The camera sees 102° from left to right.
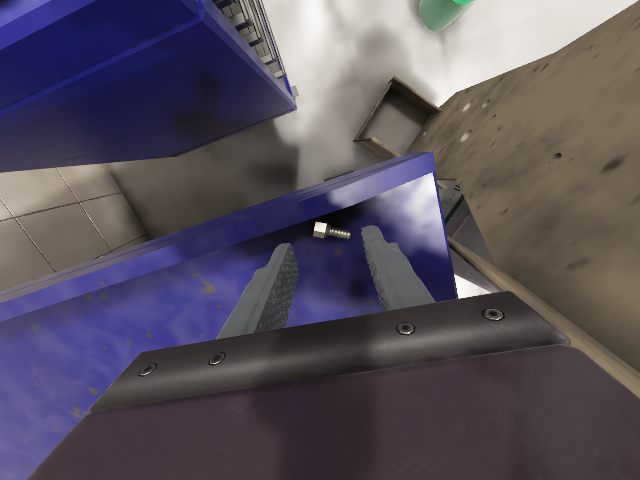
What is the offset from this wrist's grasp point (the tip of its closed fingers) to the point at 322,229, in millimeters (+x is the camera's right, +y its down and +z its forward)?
(-4, -16, 23)

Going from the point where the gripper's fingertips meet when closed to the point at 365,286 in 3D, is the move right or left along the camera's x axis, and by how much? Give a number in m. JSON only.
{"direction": "right", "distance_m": 0.036}

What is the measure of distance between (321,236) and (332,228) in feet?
0.036

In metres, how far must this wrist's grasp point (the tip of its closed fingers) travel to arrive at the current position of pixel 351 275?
0.062

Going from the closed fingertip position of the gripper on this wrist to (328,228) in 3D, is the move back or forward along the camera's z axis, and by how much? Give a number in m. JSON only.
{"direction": "forward", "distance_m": 0.024}

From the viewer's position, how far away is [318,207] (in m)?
0.190

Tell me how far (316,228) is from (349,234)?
2.7 centimetres

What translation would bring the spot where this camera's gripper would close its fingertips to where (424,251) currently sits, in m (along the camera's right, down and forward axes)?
(0.084, 0.003, 0.041)

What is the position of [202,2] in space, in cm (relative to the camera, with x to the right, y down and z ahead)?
(-10.0, -20.2, 22.2)

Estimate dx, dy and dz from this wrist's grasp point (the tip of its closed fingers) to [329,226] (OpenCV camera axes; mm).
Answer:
(1, -18, 26)

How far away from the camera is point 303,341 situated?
69 millimetres

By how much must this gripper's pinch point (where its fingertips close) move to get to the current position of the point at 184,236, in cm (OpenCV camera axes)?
(-12.0, -1.0, 3.3)

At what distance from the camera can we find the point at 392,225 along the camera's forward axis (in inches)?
8.63

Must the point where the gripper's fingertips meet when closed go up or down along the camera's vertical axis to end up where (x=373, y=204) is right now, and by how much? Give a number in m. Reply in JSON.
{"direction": "up", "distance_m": 0.036}

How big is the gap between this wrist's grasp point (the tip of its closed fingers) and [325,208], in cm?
3.1

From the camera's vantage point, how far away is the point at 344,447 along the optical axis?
4.2 cm

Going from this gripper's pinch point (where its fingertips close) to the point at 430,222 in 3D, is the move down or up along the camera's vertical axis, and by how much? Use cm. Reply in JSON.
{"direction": "up", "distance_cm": 2.2}

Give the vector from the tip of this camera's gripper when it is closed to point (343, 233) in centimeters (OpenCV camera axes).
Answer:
(1.3, -1.3, 2.6)

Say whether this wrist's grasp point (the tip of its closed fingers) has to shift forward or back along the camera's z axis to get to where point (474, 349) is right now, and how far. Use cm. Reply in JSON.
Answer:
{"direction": "back", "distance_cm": 13.1}
